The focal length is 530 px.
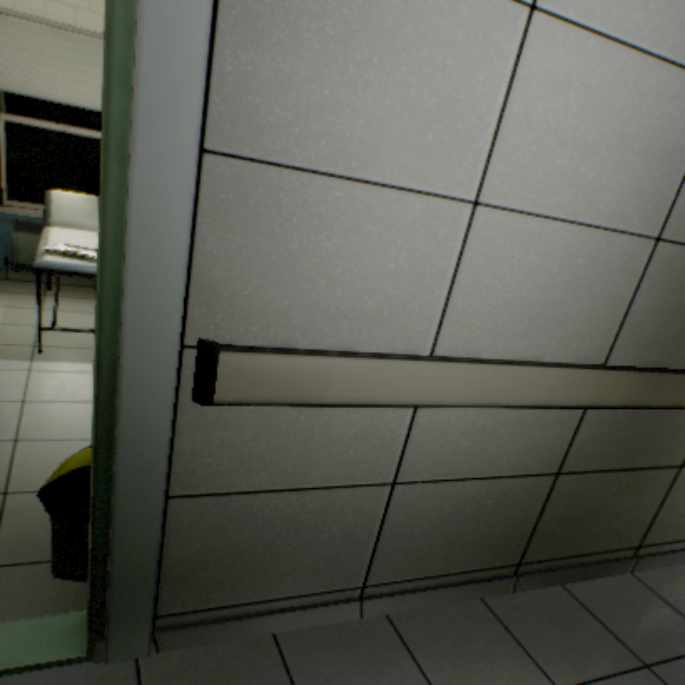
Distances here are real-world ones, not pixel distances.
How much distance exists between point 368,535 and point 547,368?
892 mm

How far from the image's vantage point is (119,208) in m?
1.24

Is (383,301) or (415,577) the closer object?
(383,301)

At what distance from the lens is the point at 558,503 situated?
238cm

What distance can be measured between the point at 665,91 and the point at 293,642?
7.29 feet

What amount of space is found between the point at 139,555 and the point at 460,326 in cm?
125

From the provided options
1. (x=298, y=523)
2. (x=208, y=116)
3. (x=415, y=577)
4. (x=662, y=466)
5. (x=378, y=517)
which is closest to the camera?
(x=208, y=116)

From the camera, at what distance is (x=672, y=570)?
295 cm

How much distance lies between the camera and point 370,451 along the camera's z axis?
6.00 feet

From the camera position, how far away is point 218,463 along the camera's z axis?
5.22 feet

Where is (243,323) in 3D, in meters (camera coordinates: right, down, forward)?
(-0.28, -0.05, 1.48)

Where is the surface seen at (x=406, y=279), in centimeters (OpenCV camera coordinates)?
(19, -18, 165)

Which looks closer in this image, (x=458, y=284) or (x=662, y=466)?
(x=458, y=284)

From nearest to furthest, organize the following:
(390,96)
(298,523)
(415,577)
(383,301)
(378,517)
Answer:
(390,96)
(383,301)
(298,523)
(378,517)
(415,577)

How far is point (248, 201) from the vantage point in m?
1.38

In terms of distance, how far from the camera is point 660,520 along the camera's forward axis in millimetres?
2791

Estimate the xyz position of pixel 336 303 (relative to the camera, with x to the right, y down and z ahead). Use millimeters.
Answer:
(-22, -106, 1579)

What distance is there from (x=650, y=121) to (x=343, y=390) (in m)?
1.28

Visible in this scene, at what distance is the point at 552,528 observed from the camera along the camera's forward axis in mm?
2432

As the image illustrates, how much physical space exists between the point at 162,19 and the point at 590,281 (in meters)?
1.55

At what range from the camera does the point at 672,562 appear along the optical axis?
297 centimetres

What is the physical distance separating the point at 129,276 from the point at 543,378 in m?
1.46
